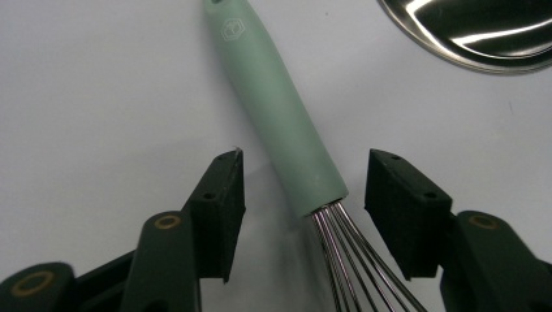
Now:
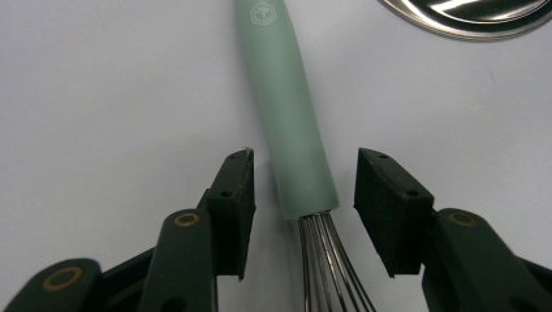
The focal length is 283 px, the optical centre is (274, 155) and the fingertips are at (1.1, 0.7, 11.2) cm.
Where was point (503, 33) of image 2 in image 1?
[520, 68]
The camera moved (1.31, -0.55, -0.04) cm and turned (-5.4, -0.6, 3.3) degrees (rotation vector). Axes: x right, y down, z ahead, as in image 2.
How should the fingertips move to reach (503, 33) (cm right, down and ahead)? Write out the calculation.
In image 1: (520, 68)
Lens distortion: small
Without the rotation = (520, 68) rotated by (5.4, 0.6, -3.3) degrees = (528, 22)
Shift in x = 528 - 503 = 25 px
Pixels from centre = 528 - 274 = 254 px
Depth = (focal length * move right - pixels from centre * move ahead) / shift = (283 * 1.31 - 254 * (-0.04)) / 25 = (370.73 - (-10.16)) / 25 = 380.89 / 25 = 15.2 cm
Right of the camera: about 12.4 cm
Down from the camera: about -6.7 cm
From the fingertips = (right, down, depth) - fingertips = (12.4, -6.7, 15.2) - (1.1, 0.7, 11.2) = (11.3, -7.4, 4.0) cm
Between the fingers? no
